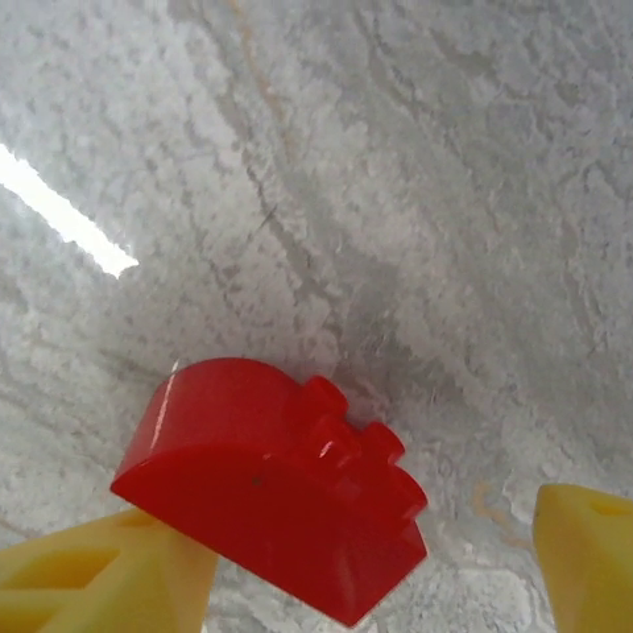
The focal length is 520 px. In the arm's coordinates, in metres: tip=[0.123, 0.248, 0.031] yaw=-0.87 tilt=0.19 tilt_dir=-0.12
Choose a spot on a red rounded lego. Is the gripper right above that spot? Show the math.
Red rounded lego: at (277, 495)
Spot straight below the gripper: (375, 512)
Offset right in the picture ~ -0.017 m
Offset up in the picture ~ 0.013 m
Picture right, in the arm's axes = (cos(yaw), sin(yaw)) = (cos(-0.87), sin(-0.87)) = (0.645, -0.764)
Picture up, in the arm's axes = (-sin(yaw), cos(yaw)) = (0.764, 0.645)
Move = offset right * picture right + offset up * picture up = -0.017 * (0.645, -0.764) + 0.013 * (0.764, 0.645) = (-0.001, 0.021) m
Goal = tip + move = (0.123, 0.248) + (-0.001, 0.021) = (0.122, 0.269) m
Distance to move = sqrt((-0.001)**2 + 0.021**2) = 0.021 m
Lined up (within 0.02 m)? 0.021 >= 0.02, so no
